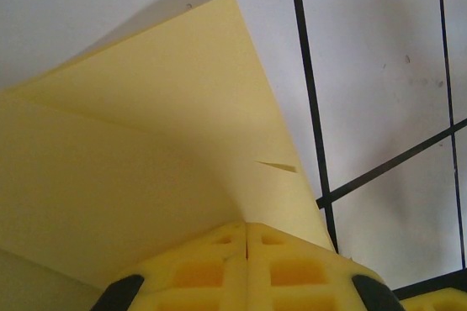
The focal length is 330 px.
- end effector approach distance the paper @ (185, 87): 10 millimetres
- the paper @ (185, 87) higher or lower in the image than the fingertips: higher
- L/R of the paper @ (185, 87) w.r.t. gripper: left
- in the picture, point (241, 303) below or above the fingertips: below
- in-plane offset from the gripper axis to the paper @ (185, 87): 15 millimetres left, 42 millimetres up
